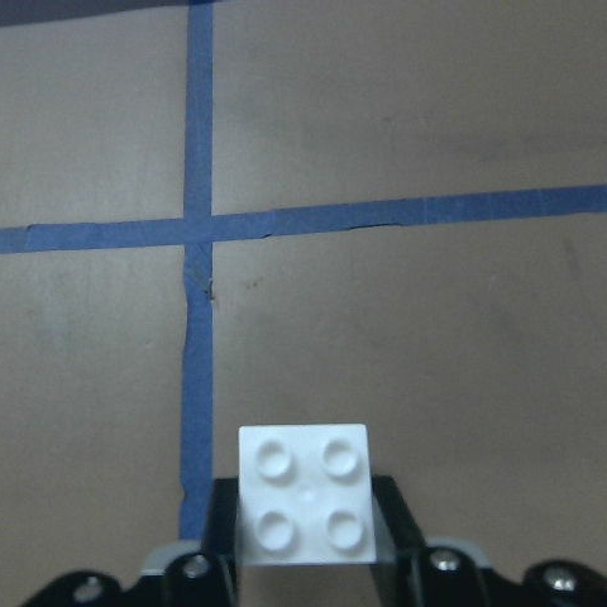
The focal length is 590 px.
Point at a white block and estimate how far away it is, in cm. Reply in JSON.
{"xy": [305, 481], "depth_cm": 14.1}
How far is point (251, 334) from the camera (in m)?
0.189
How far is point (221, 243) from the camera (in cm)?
20.0
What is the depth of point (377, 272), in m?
0.190
